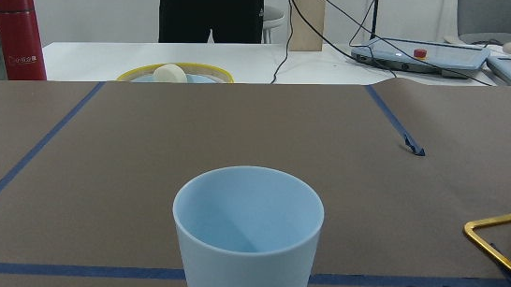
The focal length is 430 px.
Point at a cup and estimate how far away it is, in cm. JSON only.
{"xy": [248, 222], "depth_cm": 26.8}
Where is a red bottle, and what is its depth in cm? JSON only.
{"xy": [13, 5], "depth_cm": 70.9}
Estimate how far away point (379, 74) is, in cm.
104.9
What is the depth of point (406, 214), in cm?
35.7
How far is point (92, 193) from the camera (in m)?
0.391
